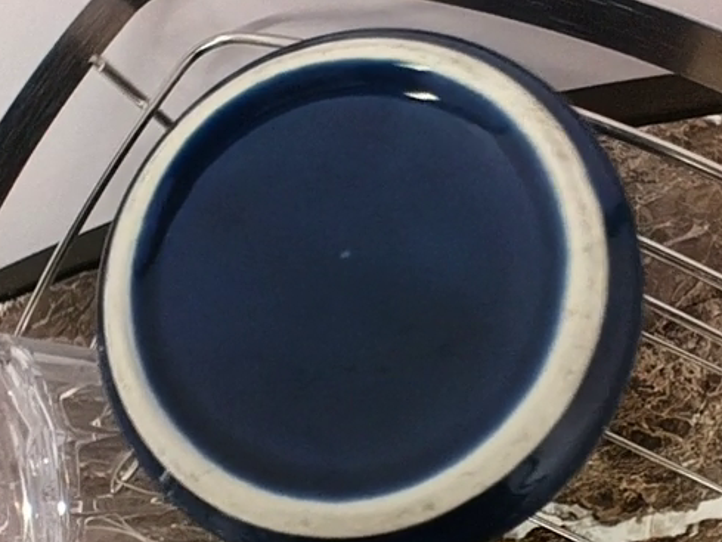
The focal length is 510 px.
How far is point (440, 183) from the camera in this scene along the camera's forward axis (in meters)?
0.068

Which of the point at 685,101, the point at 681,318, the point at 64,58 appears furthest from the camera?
the point at 685,101

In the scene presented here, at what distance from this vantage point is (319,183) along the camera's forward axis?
72mm

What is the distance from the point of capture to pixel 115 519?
0.253 ft

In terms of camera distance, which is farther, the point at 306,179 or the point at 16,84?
the point at 16,84

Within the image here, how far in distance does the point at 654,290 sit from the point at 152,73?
196 mm

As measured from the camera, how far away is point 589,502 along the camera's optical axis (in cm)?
13.9

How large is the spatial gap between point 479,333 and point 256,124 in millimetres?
47

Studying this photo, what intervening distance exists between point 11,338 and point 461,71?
9.1 cm

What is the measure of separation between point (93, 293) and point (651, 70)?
27.4 centimetres

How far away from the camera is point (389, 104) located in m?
0.073

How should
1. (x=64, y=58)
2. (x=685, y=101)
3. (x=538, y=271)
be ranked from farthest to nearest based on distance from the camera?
(x=685, y=101) > (x=64, y=58) > (x=538, y=271)

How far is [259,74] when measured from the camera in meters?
0.077

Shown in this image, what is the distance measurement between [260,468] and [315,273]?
2.7 centimetres

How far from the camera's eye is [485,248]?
6.3cm

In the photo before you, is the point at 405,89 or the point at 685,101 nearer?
the point at 405,89

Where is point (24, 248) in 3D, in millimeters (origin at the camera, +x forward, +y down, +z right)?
(254, -15, -198)

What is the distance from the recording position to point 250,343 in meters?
0.067

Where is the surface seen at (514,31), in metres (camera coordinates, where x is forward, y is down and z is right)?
(0.168, -0.089, 0.056)

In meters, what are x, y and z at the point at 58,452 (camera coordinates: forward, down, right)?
(0.069, 0.029, -0.050)

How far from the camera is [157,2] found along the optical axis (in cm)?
13.9

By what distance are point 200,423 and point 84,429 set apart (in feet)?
0.100

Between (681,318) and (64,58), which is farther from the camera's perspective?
(681,318)
